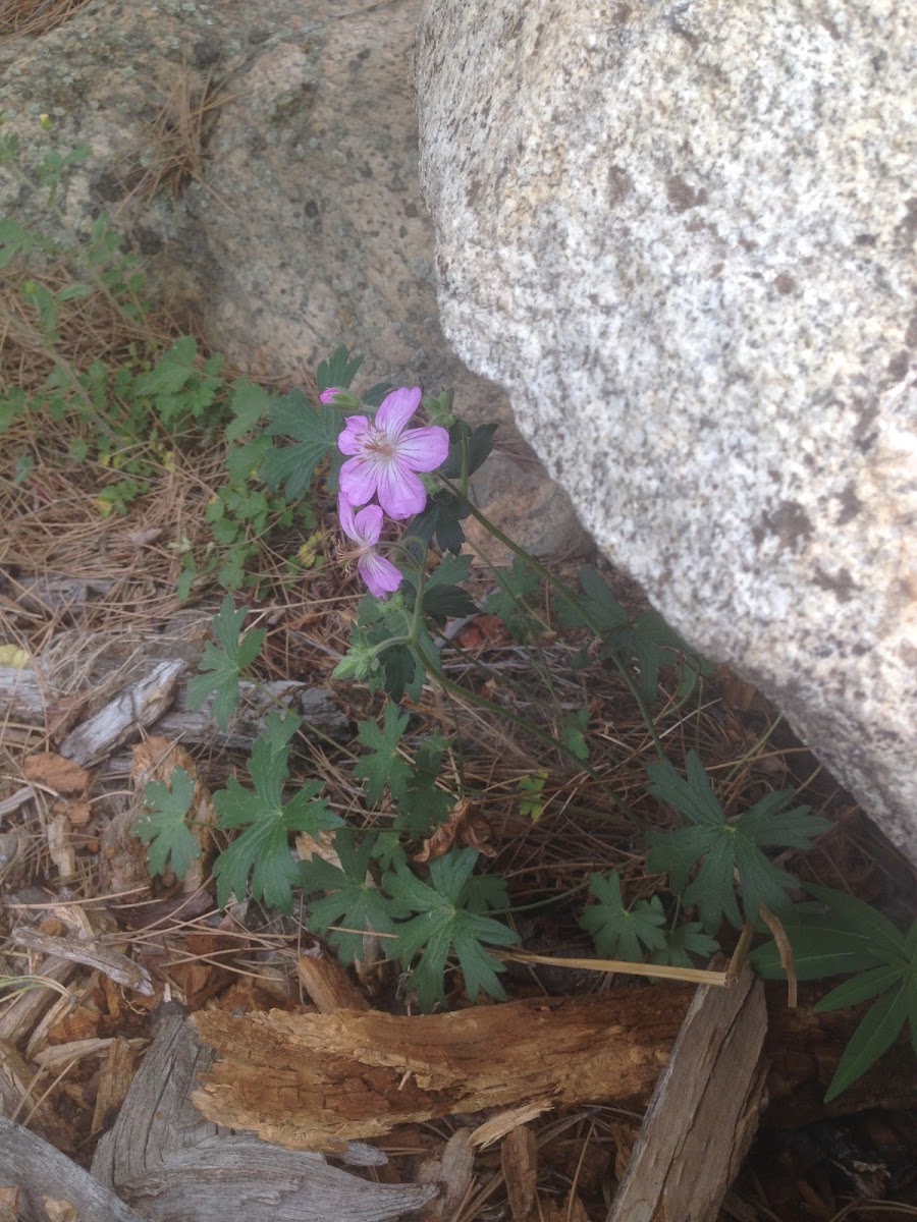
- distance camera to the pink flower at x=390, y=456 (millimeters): 332
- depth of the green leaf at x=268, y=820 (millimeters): 348
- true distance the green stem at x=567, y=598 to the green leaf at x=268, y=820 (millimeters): 103
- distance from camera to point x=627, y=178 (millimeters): 298
